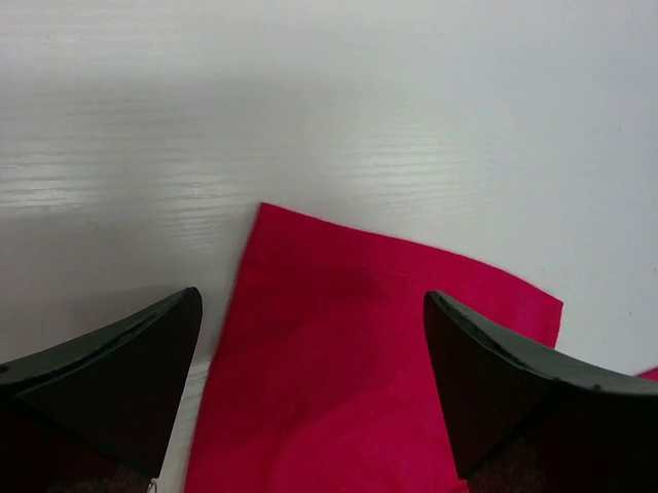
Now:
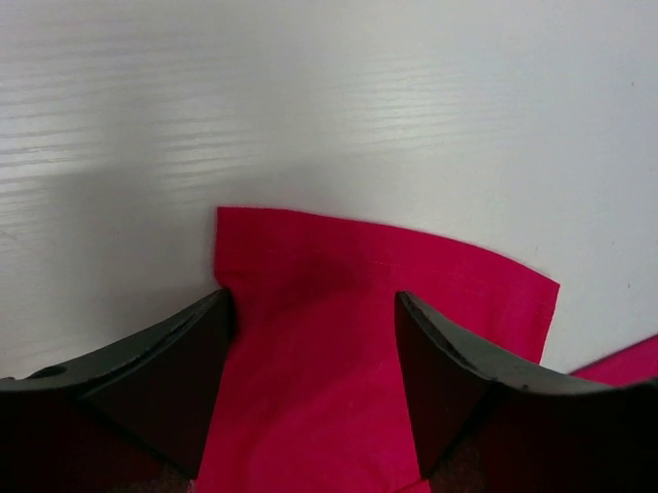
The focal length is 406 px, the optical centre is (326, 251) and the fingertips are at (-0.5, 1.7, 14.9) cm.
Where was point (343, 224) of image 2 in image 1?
[366, 236]
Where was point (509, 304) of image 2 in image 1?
[518, 319]
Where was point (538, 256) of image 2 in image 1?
[543, 278]
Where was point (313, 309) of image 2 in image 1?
[337, 315]
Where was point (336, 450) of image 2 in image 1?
[357, 461]
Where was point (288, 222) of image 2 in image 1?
[318, 232]
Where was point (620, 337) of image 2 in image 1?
[624, 364]
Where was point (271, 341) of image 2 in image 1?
[299, 344]
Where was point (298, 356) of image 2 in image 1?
[323, 361]
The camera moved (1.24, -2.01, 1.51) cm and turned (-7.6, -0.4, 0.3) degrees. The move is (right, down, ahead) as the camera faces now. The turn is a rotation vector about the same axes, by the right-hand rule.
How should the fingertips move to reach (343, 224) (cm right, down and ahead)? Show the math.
Match in image 1: (366, 236)
Lens distortion: small
Without the rotation = (366, 236) rotated by (7.6, 0.4, -0.3) degrees = (369, 181)
Parallax in y = 181 - 224 = -43 px
Pixels from centre = 181 - 251 = -70 px
Depth = (focal length * move down - pixels from centre * move ahead) / parallax = (406 * (-2.01) - (-70) * 1.51) / (-43) = (-816.06 - (-105.7)) / (-43) = -710.36 / (-43) = 16.5 cm
Right of the camera = (x - centre x) * depth / focal length = (343 - 326) * 16.5 / 406 = 0.7 cm
Down from the camera = (y - centre y) * depth / focal length = (224 - 251) * 16.5 / 406 = -1.1 cm
Offset = (right, down, depth) - fingertips = (0.7, -1.1, 16.5) - (-0.5, 1.7, 14.9) = (1.2, -2.8, 1.6) cm
Between the fingers? no
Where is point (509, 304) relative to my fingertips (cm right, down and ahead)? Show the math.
Match in image 1: (518, 319)
Lens distortion: small
Without the rotation = (518, 319) rotated by (7.6, 0.4, -0.3) degrees = (519, 264)
Parallax in y = 264 - 304 = -40 px
Pixels from centre = 264 - 251 = 13 px
Depth = (focal length * move down - pixels from centre * move ahead) / parallax = (406 * (-2.01) - 13 * 1.51) / (-40) = (-816.06 - 19.63) / (-40) = -835.69 / (-40) = 20.9 cm
Right of the camera = (x - centre x) * depth / focal length = (509 - 326) * 20.9 / 406 = 9.4 cm
Down from the camera = (y - centre y) * depth / focal length = (304 - 251) * 20.9 / 406 = 2.7 cm
Offset = (right, down, depth) - fingertips = (9.4, 2.7, 20.9) - (-0.5, 1.7, 14.9) = (9.9, 1.0, 6.0) cm
Between the fingers? no
